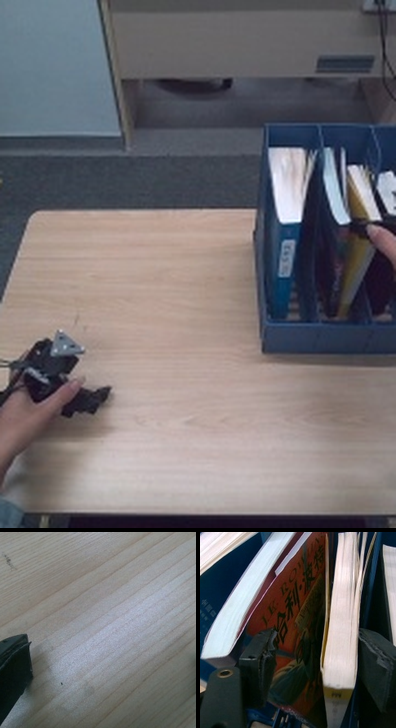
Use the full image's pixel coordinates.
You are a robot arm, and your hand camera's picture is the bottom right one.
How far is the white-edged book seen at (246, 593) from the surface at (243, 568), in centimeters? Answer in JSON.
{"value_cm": 6.3}
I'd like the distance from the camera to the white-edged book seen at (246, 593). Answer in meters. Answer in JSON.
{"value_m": 0.103}
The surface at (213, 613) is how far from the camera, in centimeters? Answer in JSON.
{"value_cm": 14.6}
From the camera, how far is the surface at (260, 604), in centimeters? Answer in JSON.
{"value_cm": 10.3}
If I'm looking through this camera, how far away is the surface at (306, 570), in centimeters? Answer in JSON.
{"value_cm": 14.7}
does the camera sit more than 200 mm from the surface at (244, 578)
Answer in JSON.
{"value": false}
